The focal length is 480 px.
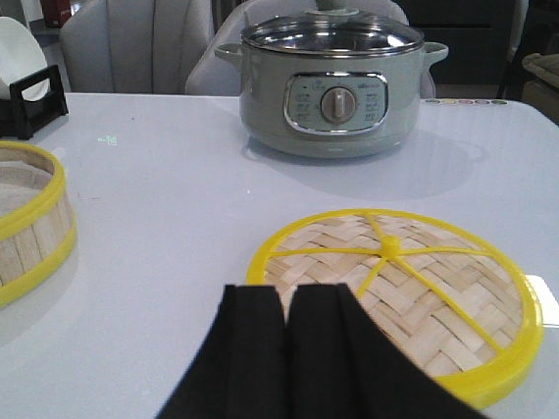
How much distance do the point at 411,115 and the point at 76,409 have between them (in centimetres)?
49.4

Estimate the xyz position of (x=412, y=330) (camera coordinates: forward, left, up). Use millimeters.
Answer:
(318, -86, -78)

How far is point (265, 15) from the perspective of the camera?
98.1cm

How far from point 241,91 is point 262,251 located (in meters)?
0.30

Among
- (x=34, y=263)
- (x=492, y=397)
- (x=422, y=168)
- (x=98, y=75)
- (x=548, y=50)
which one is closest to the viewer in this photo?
(x=492, y=397)

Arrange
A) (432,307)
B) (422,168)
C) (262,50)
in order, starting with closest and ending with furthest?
(432,307)
(262,50)
(422,168)

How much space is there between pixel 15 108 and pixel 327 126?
430 mm

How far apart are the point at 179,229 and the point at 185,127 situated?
0.991ft

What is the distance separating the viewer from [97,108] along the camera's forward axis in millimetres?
823

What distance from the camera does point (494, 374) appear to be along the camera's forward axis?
0.990 ft

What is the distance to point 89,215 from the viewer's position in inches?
20.06

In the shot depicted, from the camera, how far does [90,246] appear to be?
459mm

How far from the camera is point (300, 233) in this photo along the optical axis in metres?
0.43

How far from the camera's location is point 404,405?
0.242 feet

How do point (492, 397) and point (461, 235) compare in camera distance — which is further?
point (461, 235)

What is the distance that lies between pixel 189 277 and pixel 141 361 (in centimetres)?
9.5

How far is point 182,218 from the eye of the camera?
1.653 ft

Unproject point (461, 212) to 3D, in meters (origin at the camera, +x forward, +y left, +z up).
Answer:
(0.517, -0.194, -0.003)

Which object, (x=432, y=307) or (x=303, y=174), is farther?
(x=303, y=174)

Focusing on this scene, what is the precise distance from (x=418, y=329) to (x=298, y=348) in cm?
24.5

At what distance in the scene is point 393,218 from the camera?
1.501 ft

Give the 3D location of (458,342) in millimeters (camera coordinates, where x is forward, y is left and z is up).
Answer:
(315, -115, -85)

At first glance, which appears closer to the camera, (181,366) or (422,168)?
(181,366)
